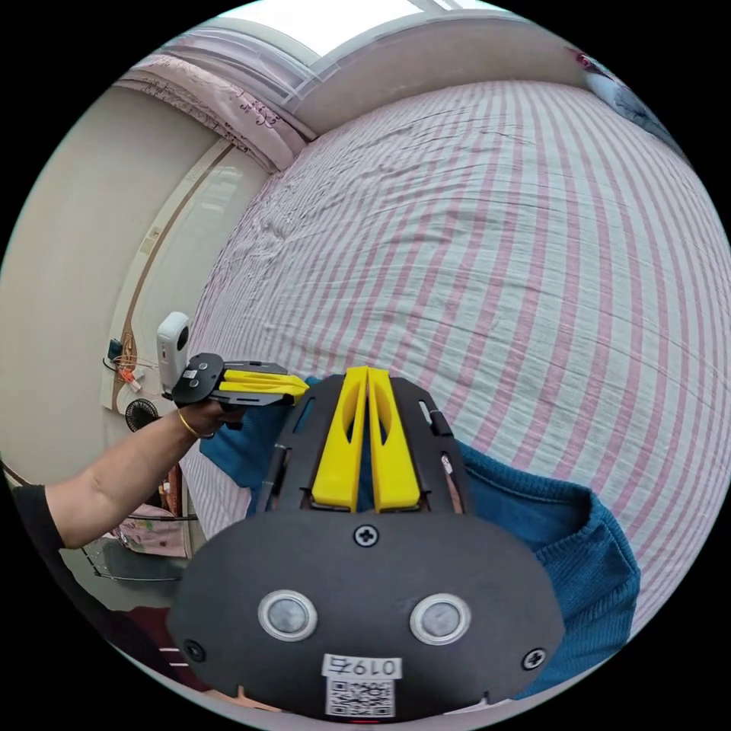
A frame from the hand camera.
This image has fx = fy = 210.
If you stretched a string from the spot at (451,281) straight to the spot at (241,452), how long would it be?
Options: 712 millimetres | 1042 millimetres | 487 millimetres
487 millimetres
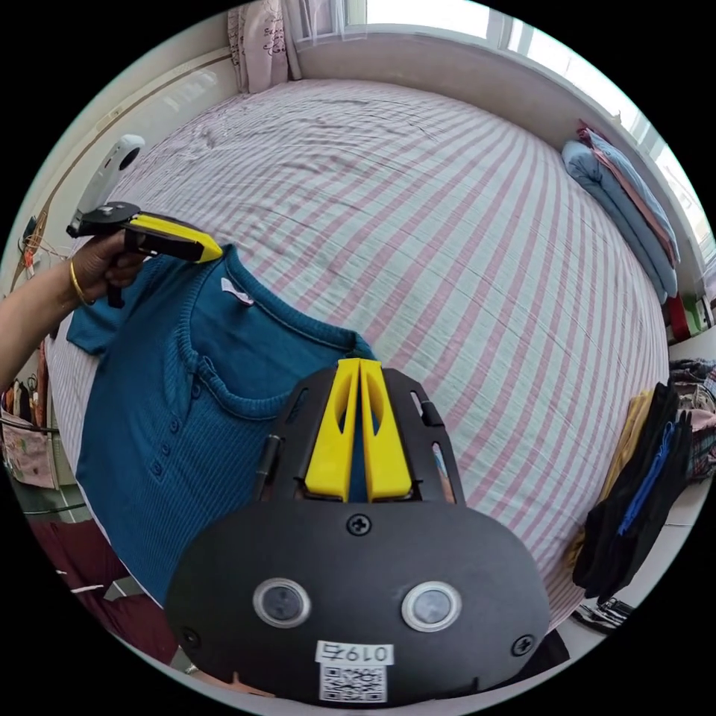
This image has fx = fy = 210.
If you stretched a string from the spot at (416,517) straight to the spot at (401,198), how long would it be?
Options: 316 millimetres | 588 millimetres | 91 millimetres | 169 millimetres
316 millimetres
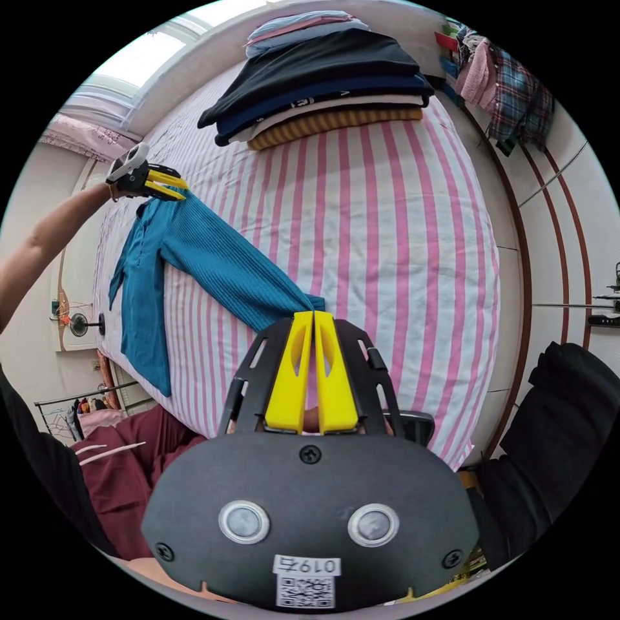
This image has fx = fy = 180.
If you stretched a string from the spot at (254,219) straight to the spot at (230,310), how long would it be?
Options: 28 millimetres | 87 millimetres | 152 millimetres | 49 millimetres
152 millimetres
